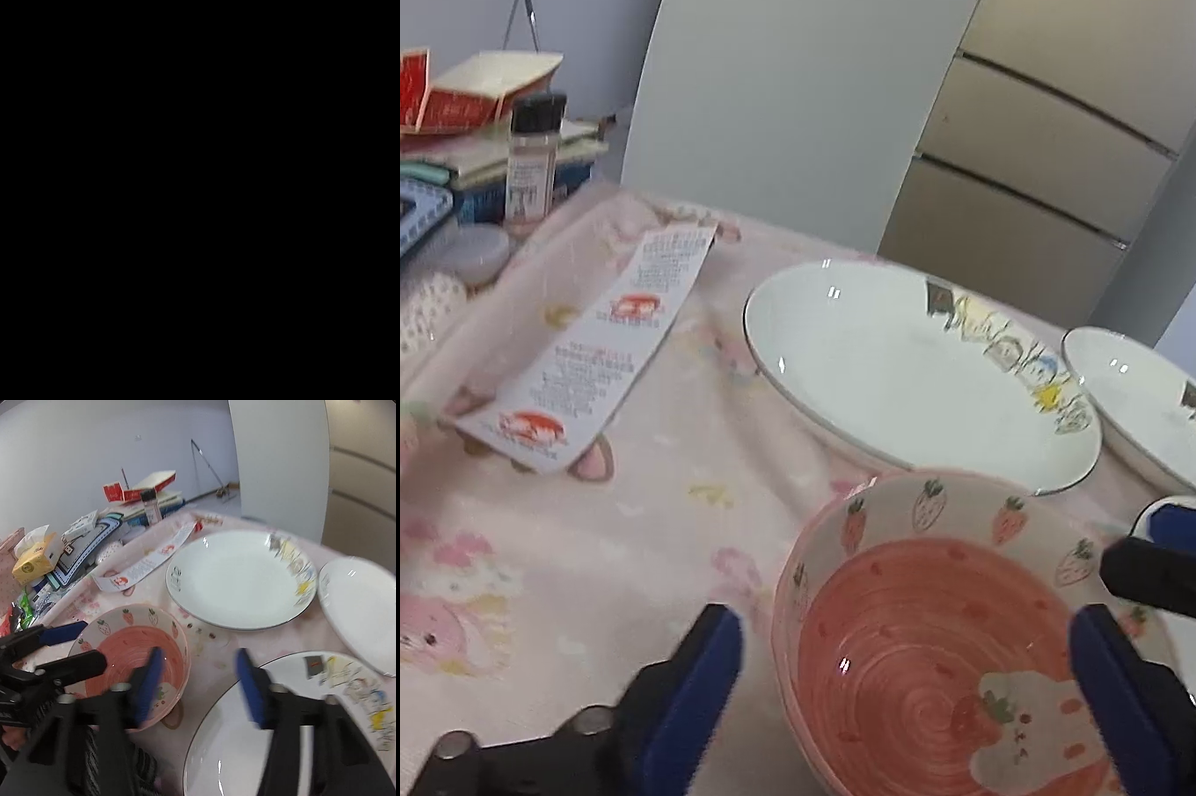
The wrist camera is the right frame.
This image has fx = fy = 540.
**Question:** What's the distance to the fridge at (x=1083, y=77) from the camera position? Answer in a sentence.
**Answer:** I'd estimate 85.5 cm.

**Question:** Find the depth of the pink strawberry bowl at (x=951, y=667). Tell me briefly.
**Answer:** Depth: 16.4 cm.

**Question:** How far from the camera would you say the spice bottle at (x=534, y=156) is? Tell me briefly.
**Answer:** 31.7 cm, roughly.

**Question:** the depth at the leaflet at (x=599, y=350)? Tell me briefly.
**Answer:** Somewhere near 27.1 cm.

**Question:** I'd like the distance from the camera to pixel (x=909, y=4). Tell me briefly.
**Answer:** About 116.9 cm.

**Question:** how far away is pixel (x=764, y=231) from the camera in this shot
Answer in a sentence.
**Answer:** I'd say 44.6 cm.

